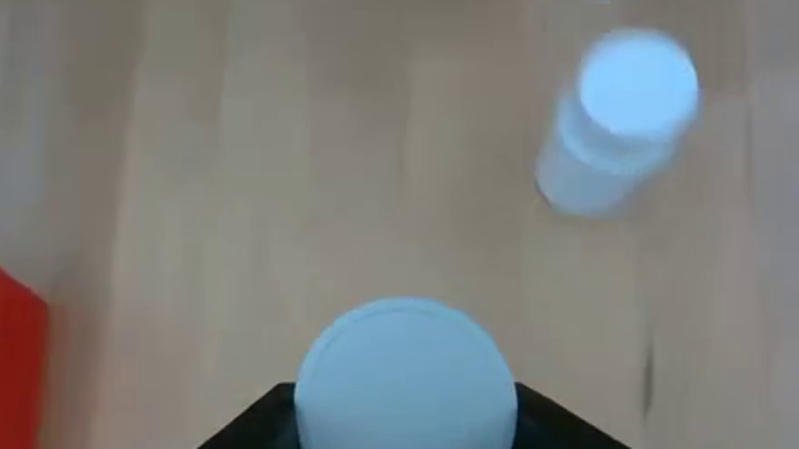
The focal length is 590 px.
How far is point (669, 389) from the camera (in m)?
0.228
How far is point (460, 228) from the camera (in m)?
0.251
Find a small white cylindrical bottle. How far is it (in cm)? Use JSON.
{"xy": [629, 108], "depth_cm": 17.9}
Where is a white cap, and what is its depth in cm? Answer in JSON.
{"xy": [405, 395], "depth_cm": 9.2}
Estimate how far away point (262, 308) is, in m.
0.259
